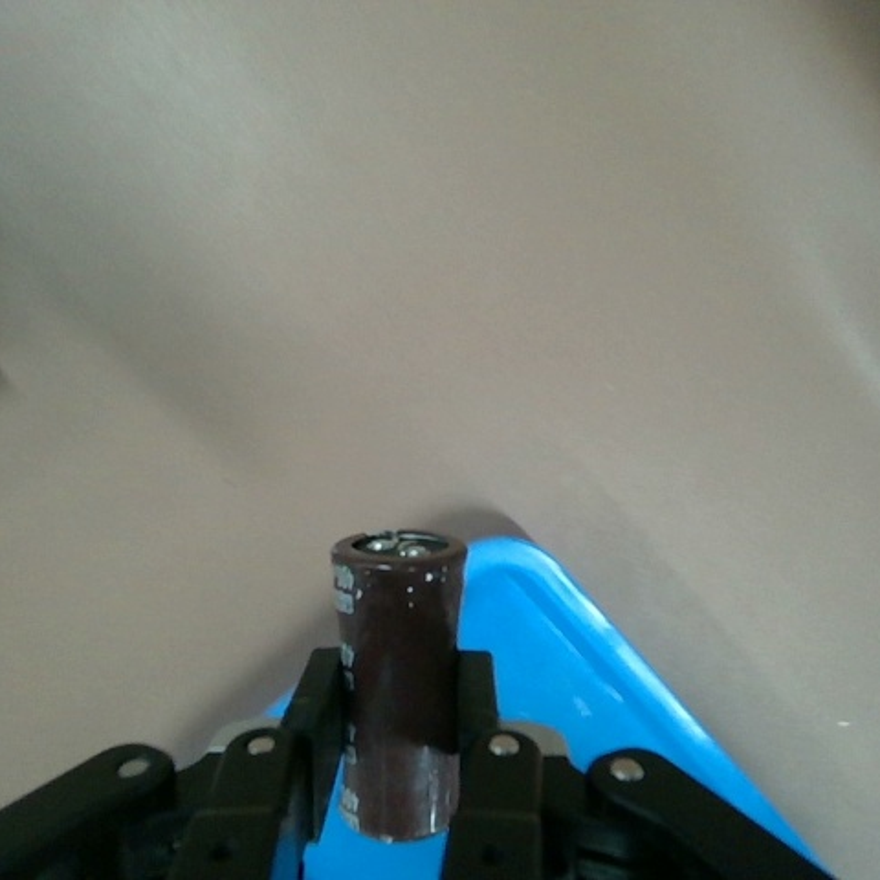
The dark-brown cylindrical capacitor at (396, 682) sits 14.4 cm from the camera.
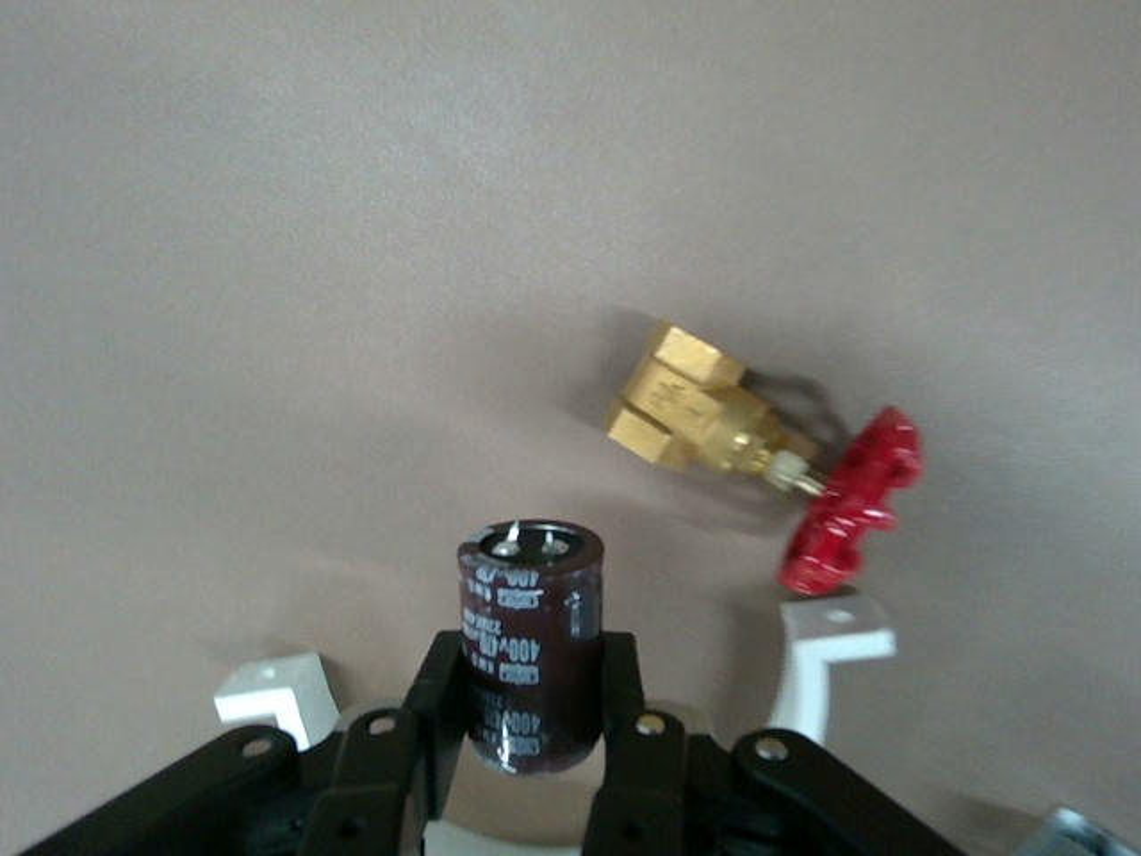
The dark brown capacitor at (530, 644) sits 13.4 cm from the camera.
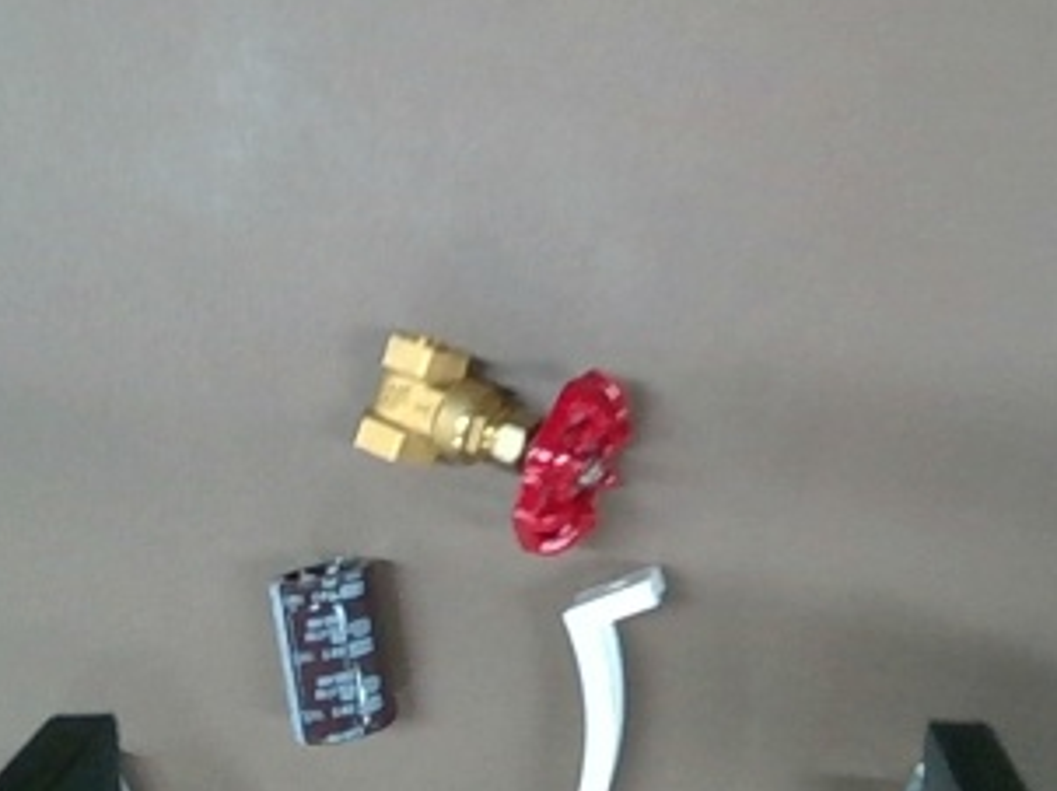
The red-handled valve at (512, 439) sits 37.3 cm from the camera.
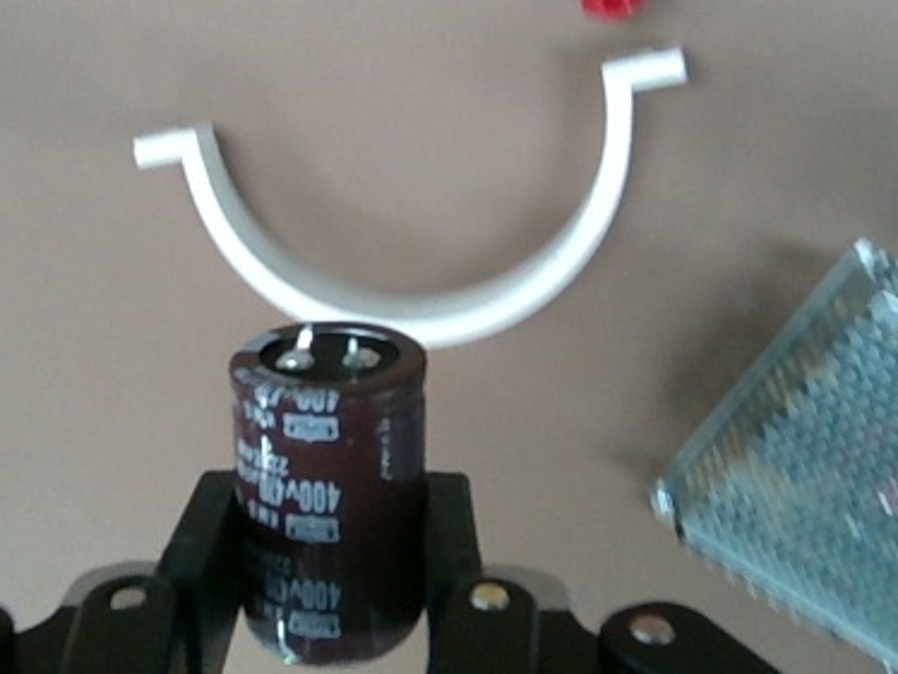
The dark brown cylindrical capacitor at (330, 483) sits 13.4 cm from the camera.
